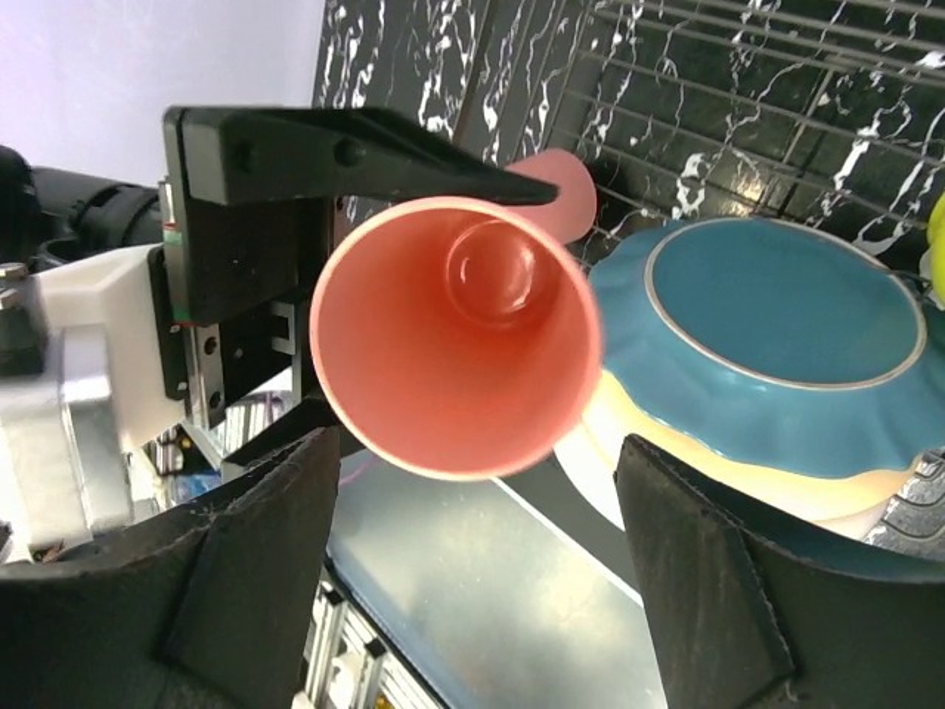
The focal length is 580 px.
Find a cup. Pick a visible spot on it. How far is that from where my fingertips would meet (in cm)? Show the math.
Where the fingertips would meet: at (471, 436), depth ≈ 14.9 cm
Cup: at (458, 340), depth ≈ 24.3 cm
Forward = object depth - fingertip depth = 24.3 - 14.9 = 9.4 cm
Right of the fingertips ≈ -0.7 cm
Down from the fingertips ≈ -2.8 cm
Straight-line distance = sqrt(forward^2 + right^2 + down^2) = sqrt(9.4^2 + (-0.7)^2 + (-2.8)^2) = 9.8 cm
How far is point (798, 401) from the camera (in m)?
0.265
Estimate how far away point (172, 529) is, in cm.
8.2
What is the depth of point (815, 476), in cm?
25.7
